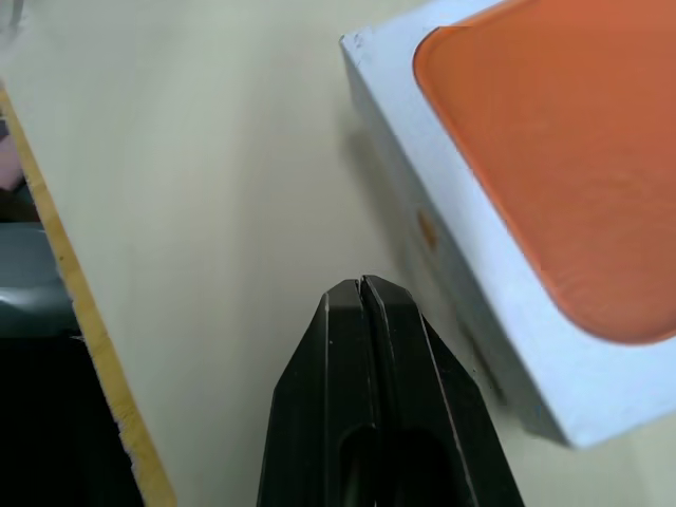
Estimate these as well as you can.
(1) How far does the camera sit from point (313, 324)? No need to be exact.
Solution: 7 cm
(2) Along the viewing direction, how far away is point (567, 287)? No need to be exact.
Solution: 7 cm
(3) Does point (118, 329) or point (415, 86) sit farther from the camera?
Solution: point (118, 329)
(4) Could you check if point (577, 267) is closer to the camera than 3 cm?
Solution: no
